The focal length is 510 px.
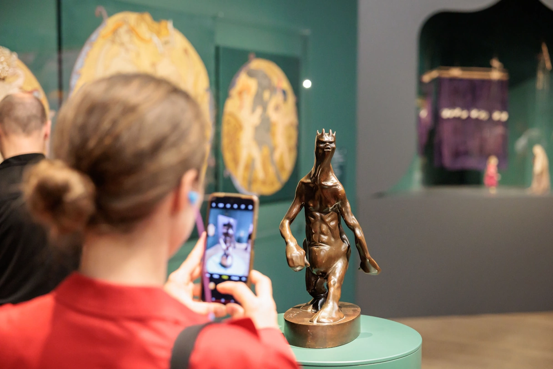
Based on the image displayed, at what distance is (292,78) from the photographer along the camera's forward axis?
4090mm

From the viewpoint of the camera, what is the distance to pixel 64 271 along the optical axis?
199 cm

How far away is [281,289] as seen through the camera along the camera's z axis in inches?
163

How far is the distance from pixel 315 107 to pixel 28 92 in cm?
237

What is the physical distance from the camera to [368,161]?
419cm

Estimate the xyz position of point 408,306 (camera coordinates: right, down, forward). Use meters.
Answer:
(1.17, 1.08, 4.47)

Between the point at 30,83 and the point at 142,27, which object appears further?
the point at 142,27

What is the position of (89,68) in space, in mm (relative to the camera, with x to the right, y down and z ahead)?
(-1031, -638, 2797)

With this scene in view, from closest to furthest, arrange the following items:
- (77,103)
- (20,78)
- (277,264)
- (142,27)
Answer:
(77,103)
(20,78)
(142,27)
(277,264)

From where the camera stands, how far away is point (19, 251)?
1.84 m

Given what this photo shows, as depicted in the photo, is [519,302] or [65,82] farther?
[519,302]

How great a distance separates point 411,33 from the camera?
4.19 meters

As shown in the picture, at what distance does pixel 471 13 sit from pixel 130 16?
4.23 metres

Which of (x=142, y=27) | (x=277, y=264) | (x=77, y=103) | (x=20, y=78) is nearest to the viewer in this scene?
(x=77, y=103)

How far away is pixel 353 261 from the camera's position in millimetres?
4672

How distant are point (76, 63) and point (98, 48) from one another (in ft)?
0.51

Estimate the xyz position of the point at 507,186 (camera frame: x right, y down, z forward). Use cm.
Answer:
(266, 2, 584)

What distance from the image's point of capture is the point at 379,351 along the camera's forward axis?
1.76m

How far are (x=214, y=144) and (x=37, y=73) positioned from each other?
1257mm

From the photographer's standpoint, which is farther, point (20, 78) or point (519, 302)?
point (519, 302)

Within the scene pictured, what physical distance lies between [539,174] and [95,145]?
5635mm

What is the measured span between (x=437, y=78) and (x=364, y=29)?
189 cm

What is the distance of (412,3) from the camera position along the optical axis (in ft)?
13.8
